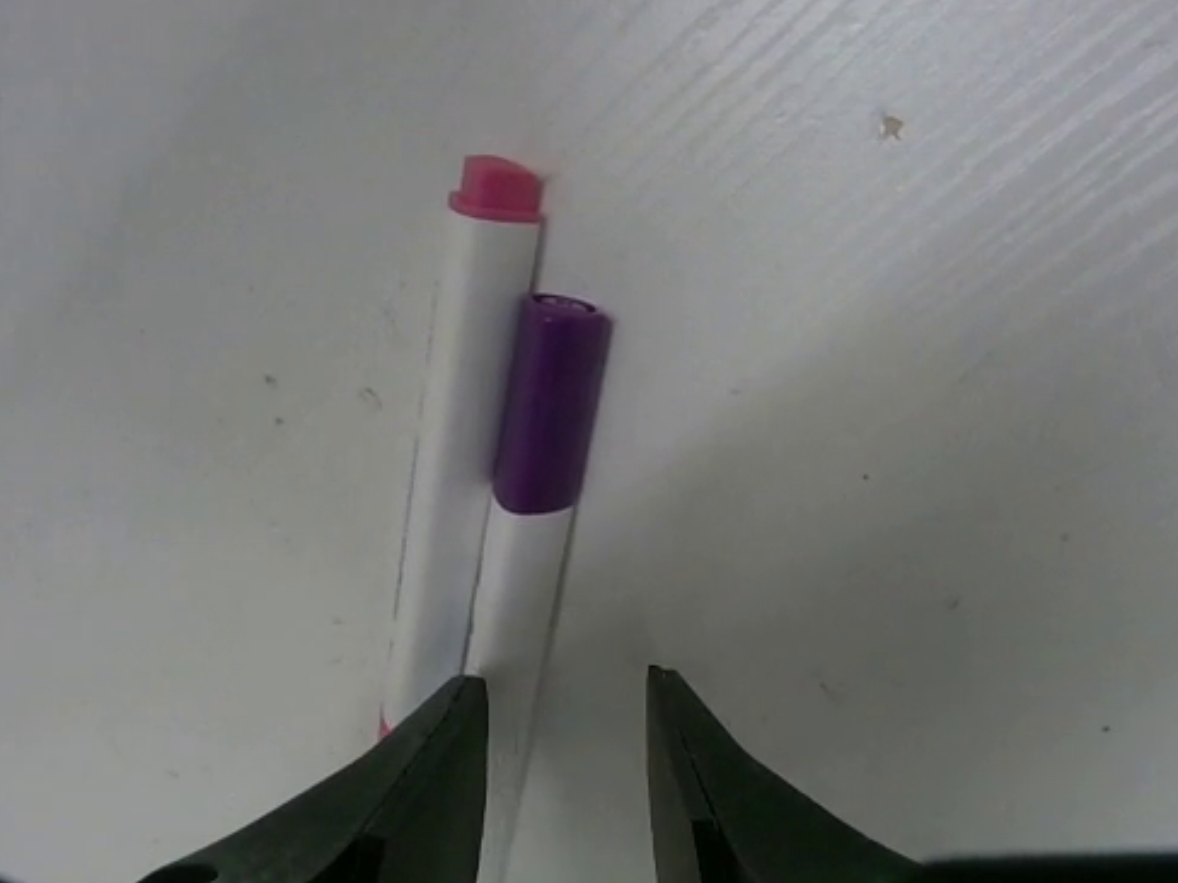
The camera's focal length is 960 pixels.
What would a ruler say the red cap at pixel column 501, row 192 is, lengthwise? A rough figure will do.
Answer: 1cm
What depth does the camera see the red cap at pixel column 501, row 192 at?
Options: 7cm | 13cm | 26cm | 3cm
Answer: 13cm
